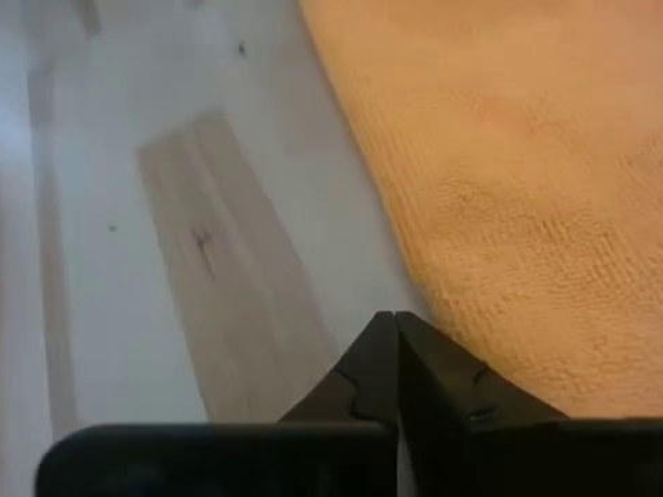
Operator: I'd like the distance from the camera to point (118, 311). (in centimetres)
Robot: 13.5 centimetres.
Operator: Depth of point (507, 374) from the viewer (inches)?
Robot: 3.7 inches.
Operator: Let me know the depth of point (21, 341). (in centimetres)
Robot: 14.0 centimetres.
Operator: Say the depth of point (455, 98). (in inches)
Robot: 5.3 inches.
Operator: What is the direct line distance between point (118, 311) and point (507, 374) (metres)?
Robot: 0.109 metres.
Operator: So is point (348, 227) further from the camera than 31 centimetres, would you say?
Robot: No.
